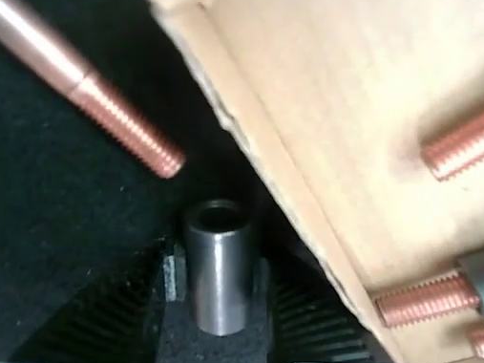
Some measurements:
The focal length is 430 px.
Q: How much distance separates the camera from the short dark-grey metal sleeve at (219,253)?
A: 11.1 centimeters
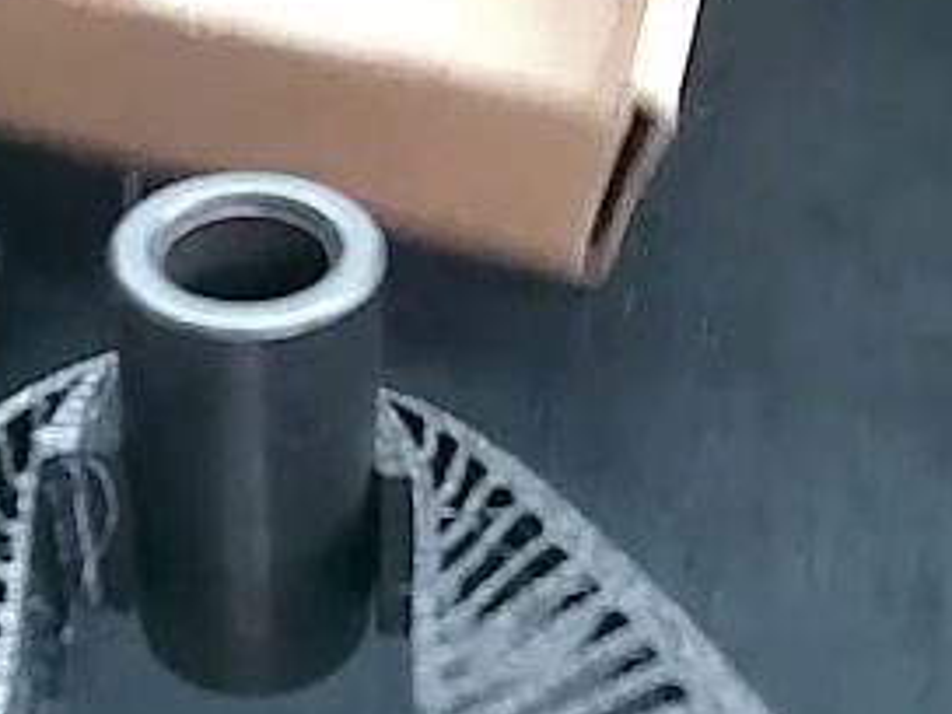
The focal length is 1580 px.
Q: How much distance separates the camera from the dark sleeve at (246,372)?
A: 10.6 centimeters
